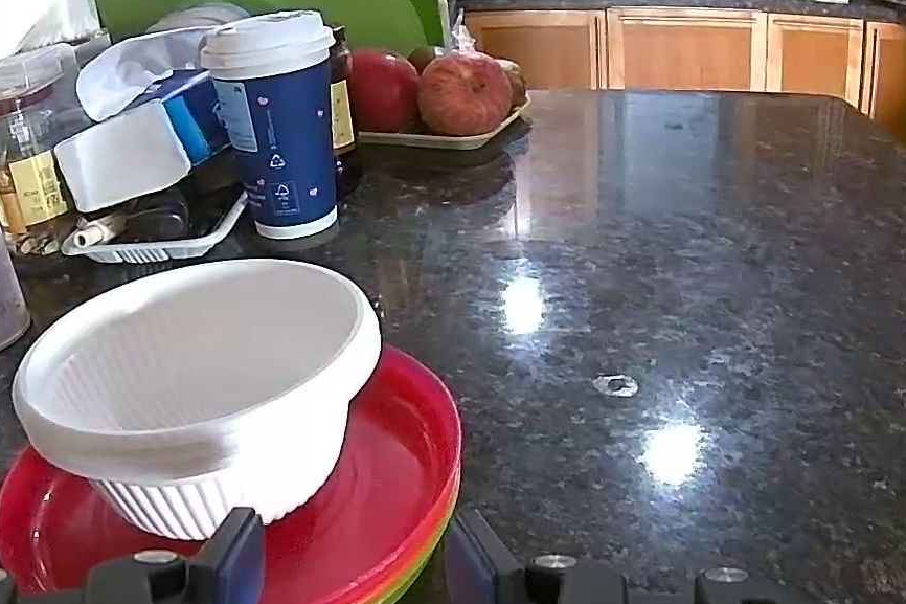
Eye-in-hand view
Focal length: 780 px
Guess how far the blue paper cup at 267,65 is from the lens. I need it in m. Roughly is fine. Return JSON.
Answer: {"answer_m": 0.48}
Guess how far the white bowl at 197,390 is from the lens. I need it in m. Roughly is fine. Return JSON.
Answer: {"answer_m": 0.32}
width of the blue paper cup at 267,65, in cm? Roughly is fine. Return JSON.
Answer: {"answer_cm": 7}
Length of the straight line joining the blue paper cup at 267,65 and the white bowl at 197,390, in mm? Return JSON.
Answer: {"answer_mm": 252}
